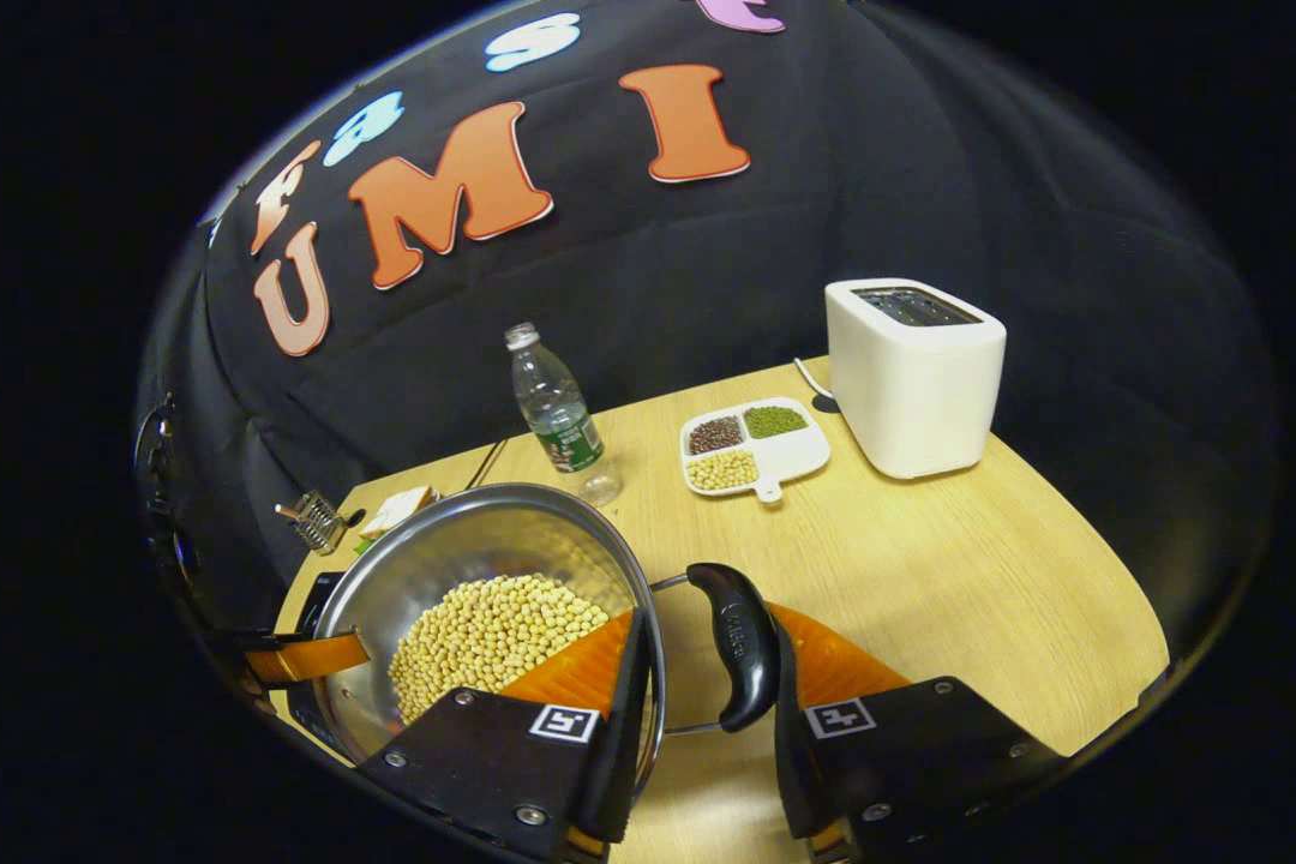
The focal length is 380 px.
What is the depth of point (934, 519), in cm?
28.3
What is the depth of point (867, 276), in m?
0.553
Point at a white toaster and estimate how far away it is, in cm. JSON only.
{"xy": [916, 372], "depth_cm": 25.7}
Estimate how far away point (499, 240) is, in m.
0.441
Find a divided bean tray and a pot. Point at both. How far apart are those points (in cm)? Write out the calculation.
Divided bean tray: at (754, 438), depth ≈ 42.0 cm
Pot: at (466, 552), depth ≈ 21.5 cm
Offset across the image ≈ 23.7 cm
Depth offset = 42.0 - 21.5 = 20.5 cm
Total distance = √(offset across the image² + depth offset²) = √(23.7² + 20.5²) = 31.3 cm
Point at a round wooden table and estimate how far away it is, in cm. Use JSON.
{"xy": [947, 577], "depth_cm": 23.2}
